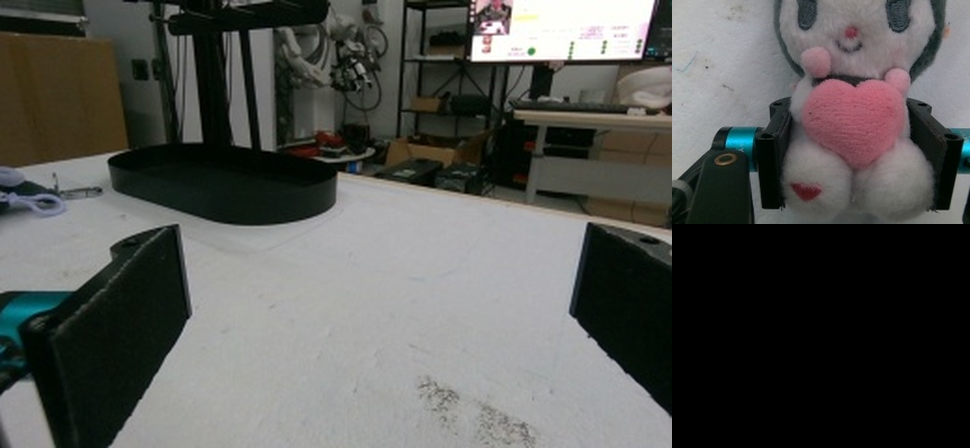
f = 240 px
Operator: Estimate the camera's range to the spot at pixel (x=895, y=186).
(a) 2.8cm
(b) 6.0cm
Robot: (b) 6.0cm
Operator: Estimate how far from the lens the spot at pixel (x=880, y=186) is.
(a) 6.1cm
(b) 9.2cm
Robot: (a) 6.1cm
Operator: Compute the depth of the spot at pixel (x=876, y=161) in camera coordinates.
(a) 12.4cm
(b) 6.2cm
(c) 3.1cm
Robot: (b) 6.2cm
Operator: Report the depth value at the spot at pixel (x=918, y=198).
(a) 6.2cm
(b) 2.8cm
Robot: (a) 6.2cm
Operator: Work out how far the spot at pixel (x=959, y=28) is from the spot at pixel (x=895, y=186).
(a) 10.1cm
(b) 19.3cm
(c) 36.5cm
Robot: (a) 10.1cm
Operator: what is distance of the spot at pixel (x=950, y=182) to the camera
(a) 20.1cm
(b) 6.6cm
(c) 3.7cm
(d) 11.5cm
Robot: (b) 6.6cm
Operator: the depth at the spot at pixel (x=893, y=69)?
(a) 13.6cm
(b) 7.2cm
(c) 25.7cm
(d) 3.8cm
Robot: (b) 7.2cm
